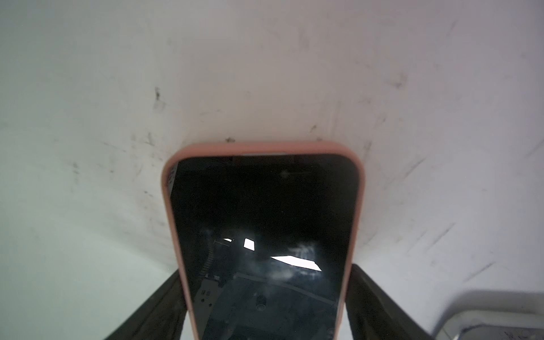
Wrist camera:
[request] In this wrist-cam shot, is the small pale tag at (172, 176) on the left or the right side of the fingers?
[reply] left
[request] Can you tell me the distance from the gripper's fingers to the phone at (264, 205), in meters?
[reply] 0.044
